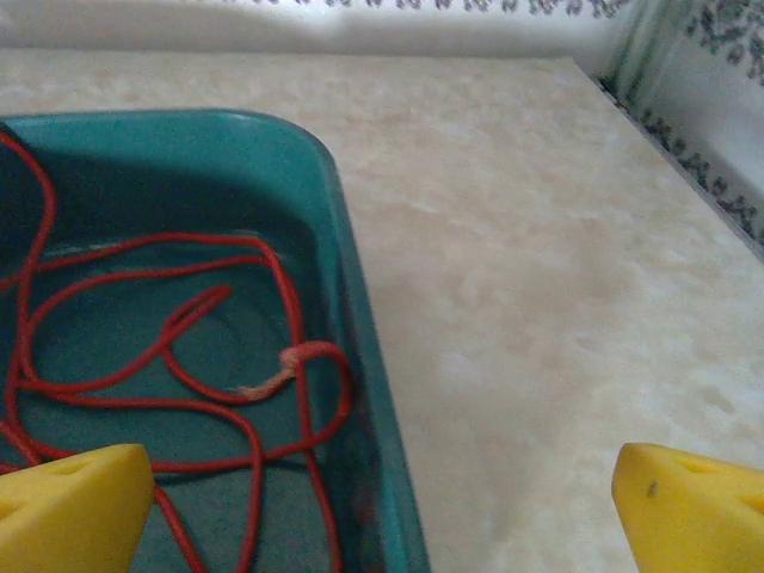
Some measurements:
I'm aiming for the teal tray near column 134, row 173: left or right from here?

left

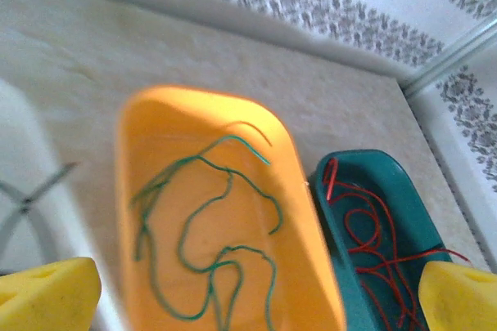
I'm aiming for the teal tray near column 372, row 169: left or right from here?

right

